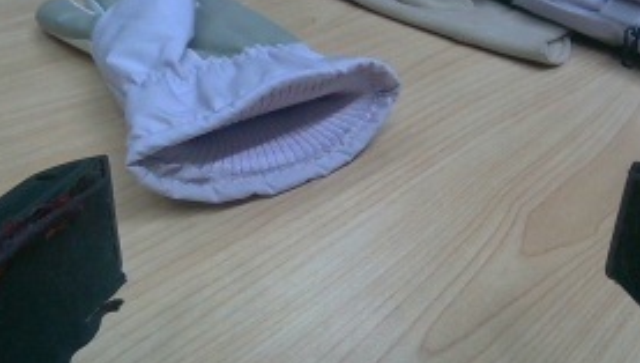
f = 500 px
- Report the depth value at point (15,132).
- Roughly 23.1 centimeters
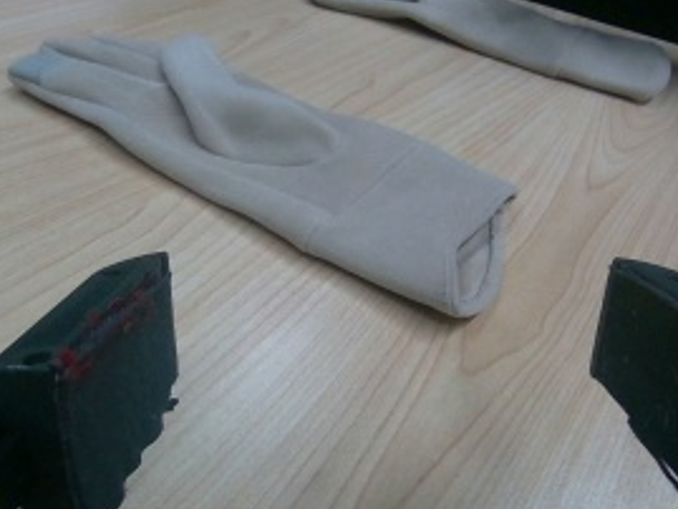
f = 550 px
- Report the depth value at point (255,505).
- Roughly 12.7 centimeters
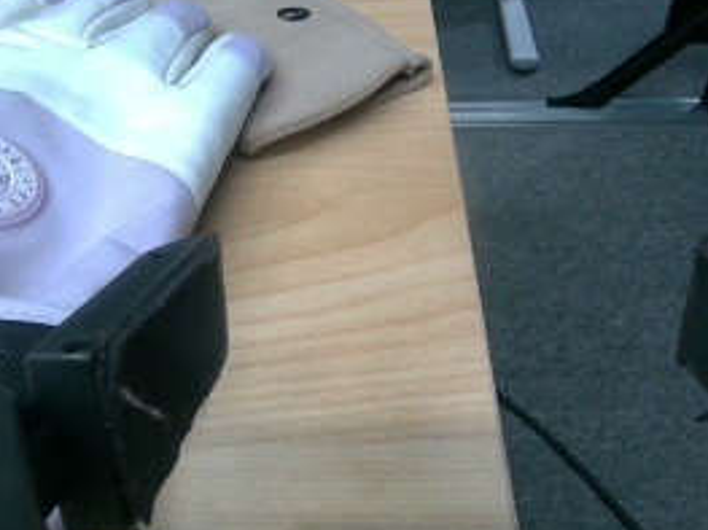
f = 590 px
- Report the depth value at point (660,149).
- Roughly 114.0 centimeters
